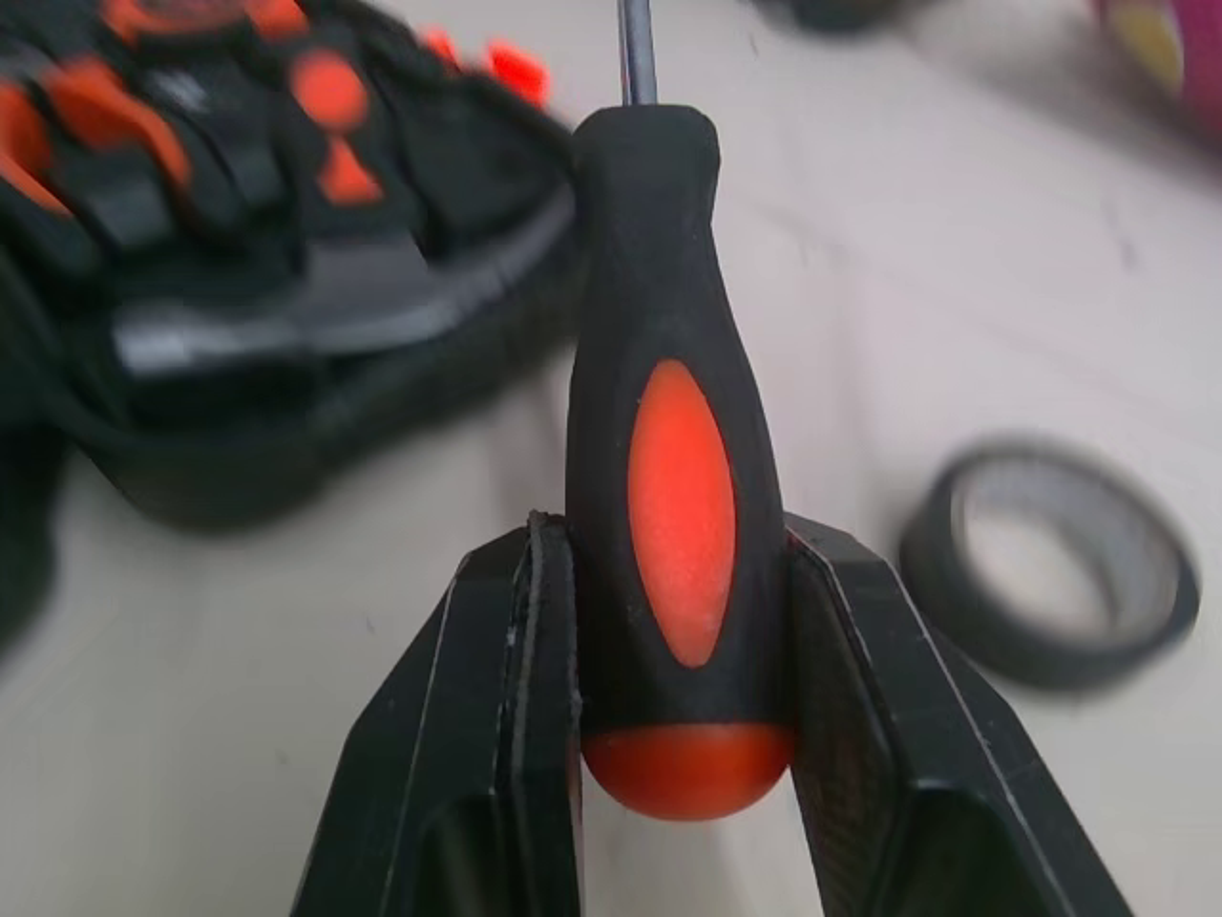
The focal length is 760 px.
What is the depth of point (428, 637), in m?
0.067
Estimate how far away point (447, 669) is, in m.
0.064
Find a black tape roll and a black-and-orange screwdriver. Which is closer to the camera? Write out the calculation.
Black tape roll: at (1037, 482), depth ~ 15.3 cm
Black-and-orange screwdriver: at (673, 501), depth ~ 7.7 cm
Compare the depths: 7.7 < 15.3
Closer: black-and-orange screwdriver
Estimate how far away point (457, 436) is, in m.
0.166
